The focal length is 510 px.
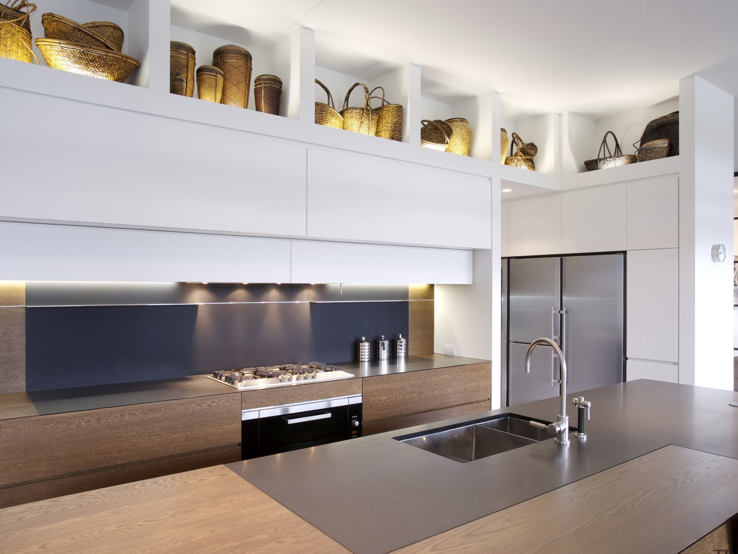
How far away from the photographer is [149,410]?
239 cm

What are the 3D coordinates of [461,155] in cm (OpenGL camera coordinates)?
(70, 93, -392)

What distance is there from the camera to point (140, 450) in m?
2.35

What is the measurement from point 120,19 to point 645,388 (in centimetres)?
368

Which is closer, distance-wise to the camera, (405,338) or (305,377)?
(305,377)

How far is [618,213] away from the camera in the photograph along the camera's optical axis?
13.9ft

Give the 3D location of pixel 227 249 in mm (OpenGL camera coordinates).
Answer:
(-798, 157, -2845)

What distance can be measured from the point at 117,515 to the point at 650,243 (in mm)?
4028

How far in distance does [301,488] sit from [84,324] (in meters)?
1.90

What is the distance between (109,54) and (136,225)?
2.69 feet

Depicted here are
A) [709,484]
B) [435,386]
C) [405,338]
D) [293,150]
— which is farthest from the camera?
[405,338]

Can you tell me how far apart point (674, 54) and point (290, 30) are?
2.48m

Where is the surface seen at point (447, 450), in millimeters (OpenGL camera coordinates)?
(321, -715, -2117)

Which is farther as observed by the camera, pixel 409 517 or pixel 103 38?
pixel 103 38

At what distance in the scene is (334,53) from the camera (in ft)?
11.0

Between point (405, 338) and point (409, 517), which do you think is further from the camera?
point (405, 338)

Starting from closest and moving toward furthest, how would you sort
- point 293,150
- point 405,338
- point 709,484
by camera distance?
point 709,484
point 293,150
point 405,338

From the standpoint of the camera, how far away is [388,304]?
13.6 ft

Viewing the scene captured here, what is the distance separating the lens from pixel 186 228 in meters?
2.60

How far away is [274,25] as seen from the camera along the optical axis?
3004 millimetres

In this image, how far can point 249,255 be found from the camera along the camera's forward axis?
9.58 ft

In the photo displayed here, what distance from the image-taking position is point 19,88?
84.2 inches

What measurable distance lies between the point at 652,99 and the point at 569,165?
0.78 metres
